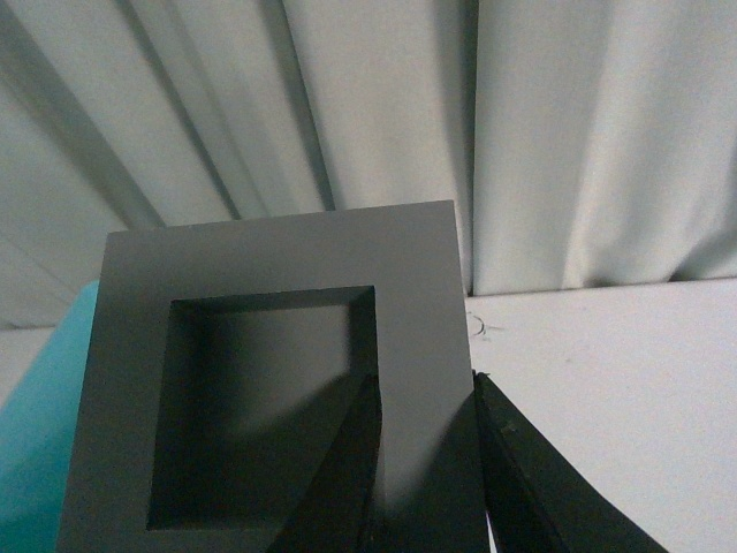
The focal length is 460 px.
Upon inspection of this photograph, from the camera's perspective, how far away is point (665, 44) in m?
0.269

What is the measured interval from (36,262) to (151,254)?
453 mm

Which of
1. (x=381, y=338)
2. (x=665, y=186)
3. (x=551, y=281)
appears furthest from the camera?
(x=551, y=281)

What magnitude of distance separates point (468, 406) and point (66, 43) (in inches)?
12.66

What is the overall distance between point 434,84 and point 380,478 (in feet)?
0.886

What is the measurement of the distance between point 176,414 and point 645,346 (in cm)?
41.2

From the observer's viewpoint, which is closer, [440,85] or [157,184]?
[440,85]

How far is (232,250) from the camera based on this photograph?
0.366 ft

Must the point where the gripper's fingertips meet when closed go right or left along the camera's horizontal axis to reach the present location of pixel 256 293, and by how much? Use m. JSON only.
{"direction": "left", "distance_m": 0.034}

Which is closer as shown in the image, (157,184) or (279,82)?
(279,82)

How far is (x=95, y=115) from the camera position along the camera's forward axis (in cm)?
30.9

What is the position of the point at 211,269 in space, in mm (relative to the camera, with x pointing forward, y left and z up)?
(110, 38, 3)

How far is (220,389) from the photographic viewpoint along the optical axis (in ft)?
0.373

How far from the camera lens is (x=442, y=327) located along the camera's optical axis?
0.100 m

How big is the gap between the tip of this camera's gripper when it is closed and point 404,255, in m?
0.029

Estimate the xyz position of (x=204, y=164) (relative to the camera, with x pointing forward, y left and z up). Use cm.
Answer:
(36.4, 13.1, 9.4)

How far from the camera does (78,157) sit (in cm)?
37.6

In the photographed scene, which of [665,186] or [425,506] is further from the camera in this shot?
[665,186]

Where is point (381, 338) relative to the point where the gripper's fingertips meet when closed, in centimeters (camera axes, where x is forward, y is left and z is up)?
(0.0, 0.5, 1.0)

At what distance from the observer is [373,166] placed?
1.124ft

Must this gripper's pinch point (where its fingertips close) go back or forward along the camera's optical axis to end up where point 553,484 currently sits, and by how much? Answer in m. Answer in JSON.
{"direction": "back", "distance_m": 0.034}

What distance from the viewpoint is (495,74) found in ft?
0.897

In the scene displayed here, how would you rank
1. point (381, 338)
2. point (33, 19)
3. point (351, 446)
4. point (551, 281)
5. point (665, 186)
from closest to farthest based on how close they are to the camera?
point (351, 446) → point (381, 338) → point (33, 19) → point (665, 186) → point (551, 281)

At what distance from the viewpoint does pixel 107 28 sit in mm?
279

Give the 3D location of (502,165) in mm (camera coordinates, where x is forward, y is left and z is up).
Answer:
(326, -95, 83)

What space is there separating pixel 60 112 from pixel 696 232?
53.1 cm

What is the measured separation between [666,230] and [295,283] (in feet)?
1.276
